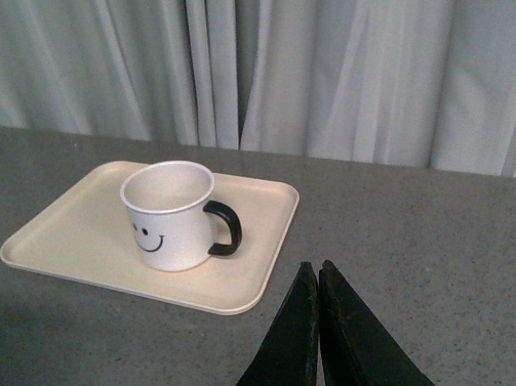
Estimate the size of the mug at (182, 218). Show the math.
Real span ≈ 11.6 cm
Endpoints: (163, 162), (199, 264)
Span in the image = √((199 − 163)² + (264 − 162)²) = 108 px
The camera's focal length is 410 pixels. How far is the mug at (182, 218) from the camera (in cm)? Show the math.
Depth = focal length × real span / span in the image = 410 × 11.6 / 108 = 44.0 cm
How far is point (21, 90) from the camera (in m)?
0.724
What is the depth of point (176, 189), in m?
0.450
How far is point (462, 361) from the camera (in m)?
0.337
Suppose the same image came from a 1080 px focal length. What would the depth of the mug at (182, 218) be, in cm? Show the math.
Depth = focal length × real span / span in the image = 1080 × 11.6 / 108 = 116.0 cm
